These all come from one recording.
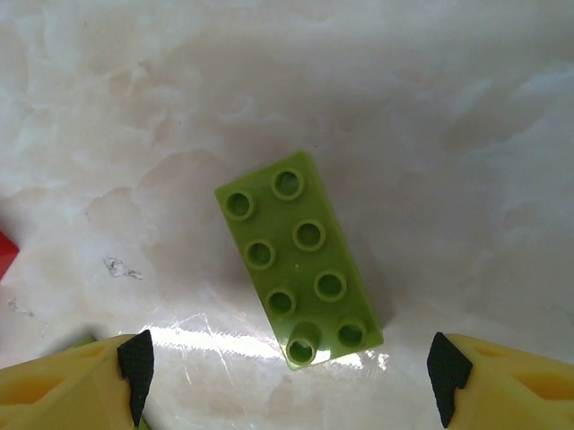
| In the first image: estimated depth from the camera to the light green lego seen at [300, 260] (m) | 0.11 |
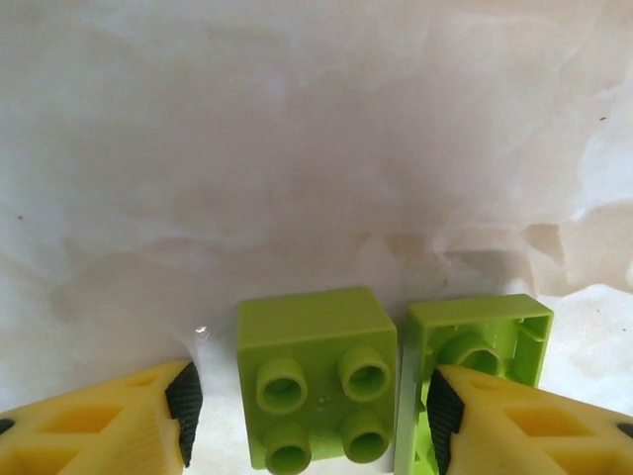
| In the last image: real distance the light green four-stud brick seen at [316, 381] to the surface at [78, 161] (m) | 0.06 |
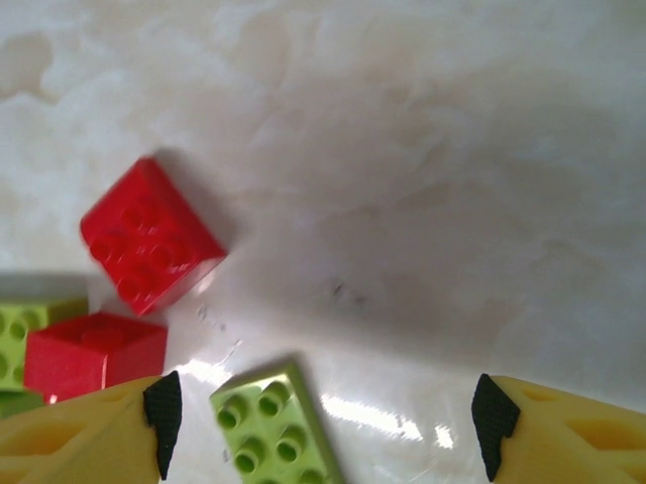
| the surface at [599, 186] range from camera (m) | 0.12 |
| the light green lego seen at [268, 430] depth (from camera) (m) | 0.13 |
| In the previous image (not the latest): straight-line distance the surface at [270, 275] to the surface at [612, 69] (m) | 0.09 |
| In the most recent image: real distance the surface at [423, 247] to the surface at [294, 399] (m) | 0.07 |
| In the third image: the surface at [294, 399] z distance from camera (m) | 0.13 |
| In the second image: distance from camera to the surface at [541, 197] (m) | 0.09 |
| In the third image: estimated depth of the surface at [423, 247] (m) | 0.13 |
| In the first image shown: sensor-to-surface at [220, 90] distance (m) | 0.12 |
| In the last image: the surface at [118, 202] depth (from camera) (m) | 0.13 |
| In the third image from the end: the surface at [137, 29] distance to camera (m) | 0.12 |
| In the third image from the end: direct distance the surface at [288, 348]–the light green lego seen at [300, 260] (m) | 0.03 |
